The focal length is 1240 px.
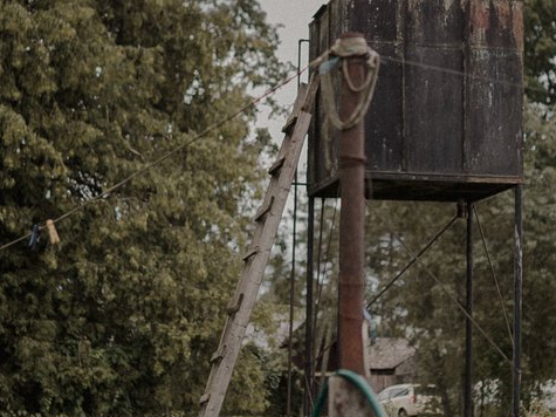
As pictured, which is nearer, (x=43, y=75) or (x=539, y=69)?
(x=43, y=75)

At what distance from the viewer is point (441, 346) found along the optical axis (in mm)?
32094

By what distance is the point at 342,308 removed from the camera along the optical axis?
6.99 metres

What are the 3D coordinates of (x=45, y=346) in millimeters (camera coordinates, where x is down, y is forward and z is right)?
(2315, 20934, -3921)

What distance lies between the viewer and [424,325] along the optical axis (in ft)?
110

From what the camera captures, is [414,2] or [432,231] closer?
[414,2]

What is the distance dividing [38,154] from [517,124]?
30.6ft

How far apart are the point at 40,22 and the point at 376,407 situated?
14513mm

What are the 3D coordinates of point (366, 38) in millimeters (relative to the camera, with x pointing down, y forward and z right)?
(-1779, 12873, 929)

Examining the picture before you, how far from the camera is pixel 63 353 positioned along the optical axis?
21524mm

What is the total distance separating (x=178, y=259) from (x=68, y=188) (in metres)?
2.36

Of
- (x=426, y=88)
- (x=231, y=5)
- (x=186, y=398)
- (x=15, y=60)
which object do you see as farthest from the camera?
(x=231, y=5)

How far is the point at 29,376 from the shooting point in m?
21.5

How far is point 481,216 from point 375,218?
3631 mm

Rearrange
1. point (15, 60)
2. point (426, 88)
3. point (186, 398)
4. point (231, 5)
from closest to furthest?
point (426, 88) → point (15, 60) → point (186, 398) → point (231, 5)

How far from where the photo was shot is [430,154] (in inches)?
511

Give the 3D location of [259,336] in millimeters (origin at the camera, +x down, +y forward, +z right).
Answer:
(3284, 31722, -478)

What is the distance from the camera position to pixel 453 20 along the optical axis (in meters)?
13.2

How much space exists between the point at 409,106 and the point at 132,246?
28.9ft

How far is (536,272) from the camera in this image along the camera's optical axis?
99.7 feet

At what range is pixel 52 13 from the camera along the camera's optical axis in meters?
19.7

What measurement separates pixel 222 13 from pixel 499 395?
1427 cm

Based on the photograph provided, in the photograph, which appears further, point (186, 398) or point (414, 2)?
point (186, 398)
